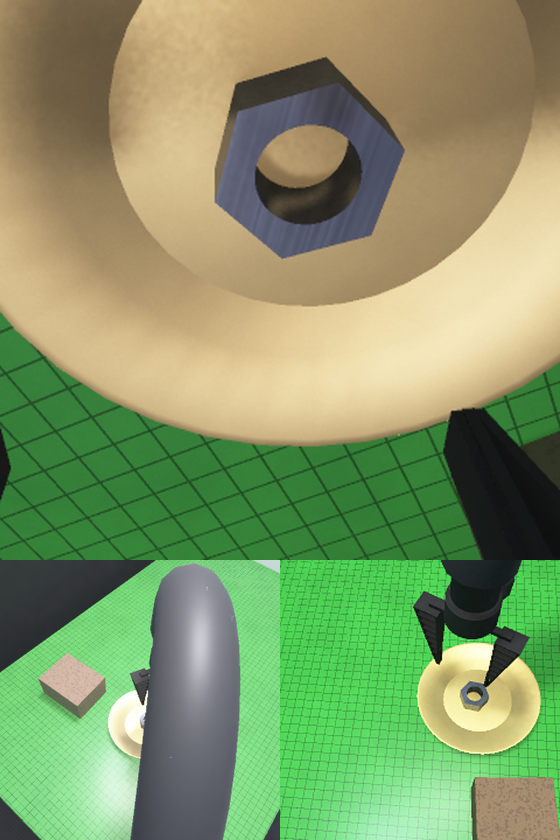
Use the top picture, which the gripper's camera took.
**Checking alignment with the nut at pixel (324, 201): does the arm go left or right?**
That's right.

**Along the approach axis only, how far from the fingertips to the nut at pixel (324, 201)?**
It's 0.078 m.

